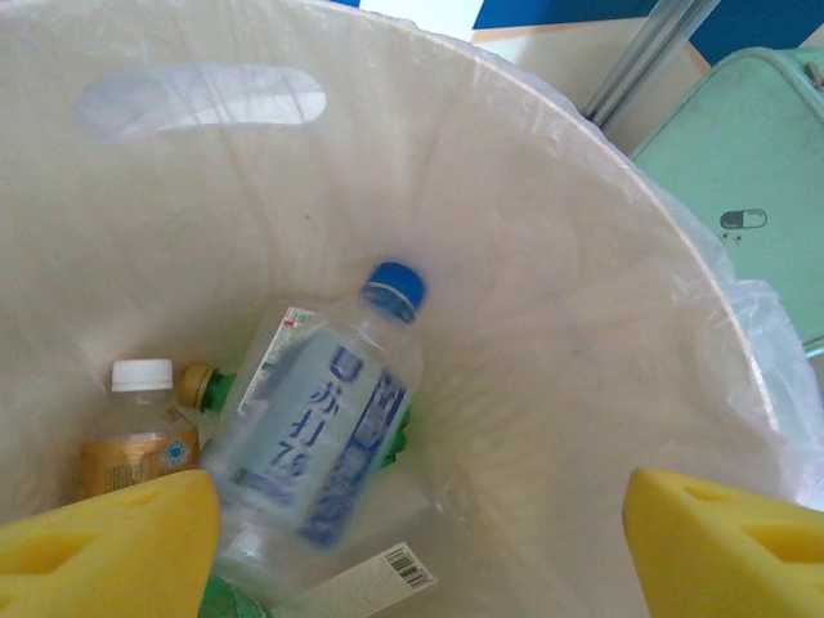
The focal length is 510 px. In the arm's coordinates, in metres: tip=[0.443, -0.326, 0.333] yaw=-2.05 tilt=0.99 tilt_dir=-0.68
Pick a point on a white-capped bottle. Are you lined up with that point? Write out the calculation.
White-capped bottle: pixel (135, 439)
Going straight down, the gripper lands at: (327, 549)
Gap right in the picture ≈ -0.095 m
Gap up in the picture ≈ 0.054 m
Picture right, in the arm's axes = (cos(yaw), sin(yaw)) = (cos(-2.05), sin(-2.05)) = (-0.461, -0.887)
Picture up, in the arm's axes = (-sin(yaw), cos(yaw)) = (0.887, -0.461)
Move = gap right * picture right + gap up * picture up = -0.095 * (-0.461, -0.887) + 0.054 * (0.887, -0.461) = (0.092, 0.059) m
Goal = tip + move = (0.443, -0.326) + (0.092, 0.059) = (0.535, -0.267) m
Length of the move = sqrt(0.092^2 + 0.059^2) = 0.109 m
Lined up (within 0.02 m)? 0.109 >= 0.02, so no
